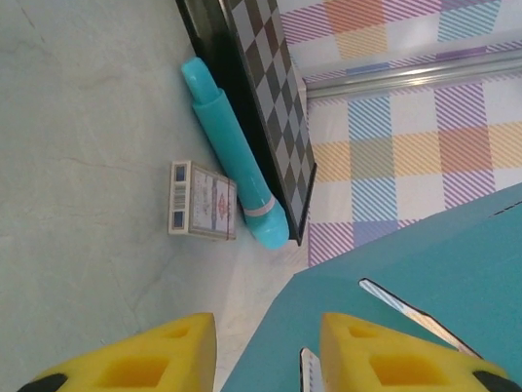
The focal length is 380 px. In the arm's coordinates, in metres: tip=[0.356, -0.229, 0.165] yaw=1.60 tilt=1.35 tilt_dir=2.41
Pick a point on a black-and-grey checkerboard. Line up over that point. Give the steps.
Black-and-grey checkerboard: at (261, 81)
Where the gripper would land: left of the picture
Gap right in the picture ≈ 0.236 m
Gap up in the picture ≈ 0.247 m
Picture right, in the arm's axes = (cos(yaw), sin(yaw)) = (cos(1.60), sin(1.60)) = (-0.029, 1.000)
Picture up, in the arm's axes = (-sin(yaw), cos(yaw)) = (-1.000, -0.029)
Move = gap right × picture right + gap up × picture up = 0.236 × (-0.029, 1.000) + 0.247 × (-1.000, -0.029) = (-0.254, 0.229) m
Goal = tip + move = (0.356, -0.229) + (-0.254, 0.229) = (0.102, 0.000) m
Distance to move = √((-0.254)² + 0.229²) = 0.342 m
Lined up before the move (within 0.02 m)? 0.342 ≥ 0.02, so no
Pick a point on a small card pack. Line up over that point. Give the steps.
Small card pack: at (203, 200)
Where the gripper would land: left of the picture
Gap right in the picture ≈ 0.179 m
Gap up in the picture ≈ 0.100 m
Picture right, in the arm's axes = (cos(yaw), sin(yaw)) = (cos(1.60), sin(1.60)) = (-0.029, 1.000)
Picture up, in the arm's axes = (-sin(yaw), cos(yaw)) = (-1.000, -0.029)
Move = gap right × picture right + gap up × picture up = 0.179 × (-0.029, 1.000) + 0.100 × (-1.000, -0.029) = (-0.105, 0.176) m
Goal = tip + move = (0.356, -0.229) + (-0.105, 0.176) = (0.251, -0.053) m
Distance to move = √((-0.105)² + 0.176²) = 0.205 m
Lined up before the move (within 0.02 m)? 0.205 ≥ 0.02, so no
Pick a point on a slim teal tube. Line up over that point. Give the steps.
Slim teal tube: at (232, 154)
Where the gripper would land: left of the picture
Gap right in the picture ≈ 0.218 m
Gap up in the picture ≈ 0.157 m
Picture right, in the arm's axes = (cos(yaw), sin(yaw)) = (cos(1.60), sin(1.60)) = (-0.029, 1.000)
Picture up, in the arm's axes = (-sin(yaw), cos(yaw)) = (-1.000, -0.029)
Move = gap right × picture right + gap up × picture up = 0.218 × (-0.029, 1.000) + 0.157 × (-1.000, -0.029) = (-0.163, 0.213) m
Goal = tip + move = (0.356, -0.229) + (-0.163, 0.213) = (0.193, -0.016) m
Distance to move = √((-0.163)² + 0.213²) = 0.268 m
Lined up before the move (within 0.02 m)? 0.268 ≥ 0.02, so no
